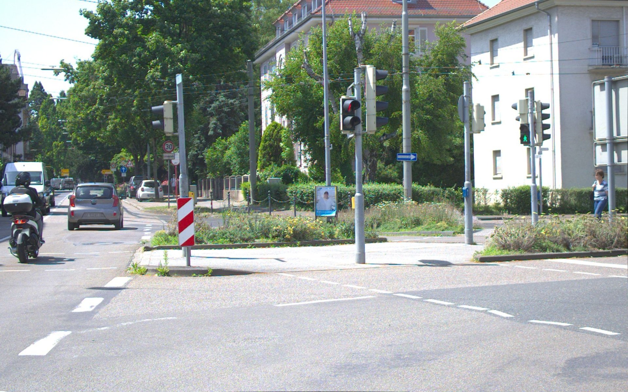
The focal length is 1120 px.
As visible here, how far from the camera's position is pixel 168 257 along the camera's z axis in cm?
2066

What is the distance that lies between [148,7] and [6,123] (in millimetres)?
20655

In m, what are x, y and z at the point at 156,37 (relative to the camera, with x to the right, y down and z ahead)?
(-7.76, -7.68, 55.84)

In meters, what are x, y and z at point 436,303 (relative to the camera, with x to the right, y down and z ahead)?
(1.47, 1.32, 13.29)

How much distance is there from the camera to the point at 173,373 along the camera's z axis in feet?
28.3

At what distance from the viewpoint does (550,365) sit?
9055 mm

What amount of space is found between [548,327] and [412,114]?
38.9m

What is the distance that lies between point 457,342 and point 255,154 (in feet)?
200

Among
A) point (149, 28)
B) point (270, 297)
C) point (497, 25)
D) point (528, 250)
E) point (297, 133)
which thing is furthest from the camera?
point (297, 133)

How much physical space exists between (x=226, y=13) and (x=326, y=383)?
4392 cm

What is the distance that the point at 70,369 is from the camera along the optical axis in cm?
889

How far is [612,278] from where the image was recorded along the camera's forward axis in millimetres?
16510

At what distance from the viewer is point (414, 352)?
9700 mm

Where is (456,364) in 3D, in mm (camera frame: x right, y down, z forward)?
(1160, 1384, 9022)

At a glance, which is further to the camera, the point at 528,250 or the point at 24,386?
the point at 528,250

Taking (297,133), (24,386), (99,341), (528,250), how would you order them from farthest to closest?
(297,133), (528,250), (99,341), (24,386)

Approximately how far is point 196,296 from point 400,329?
3.75 metres

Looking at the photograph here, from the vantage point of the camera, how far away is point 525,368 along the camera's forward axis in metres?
8.82

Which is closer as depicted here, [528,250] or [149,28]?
[528,250]

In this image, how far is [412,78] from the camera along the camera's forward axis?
48156 mm

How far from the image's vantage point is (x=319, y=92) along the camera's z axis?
179ft

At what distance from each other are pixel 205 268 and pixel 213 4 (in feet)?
119

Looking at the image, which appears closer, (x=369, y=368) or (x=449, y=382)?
(x=449, y=382)
